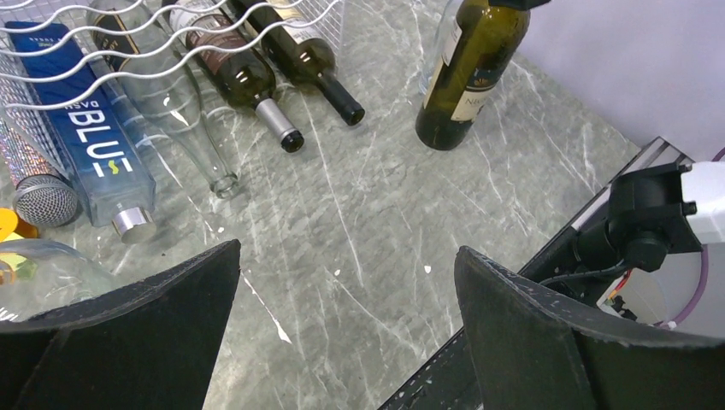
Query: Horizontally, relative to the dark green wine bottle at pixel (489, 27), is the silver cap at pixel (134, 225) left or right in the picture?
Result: left
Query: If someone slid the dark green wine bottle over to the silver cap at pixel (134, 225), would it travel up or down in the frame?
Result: down
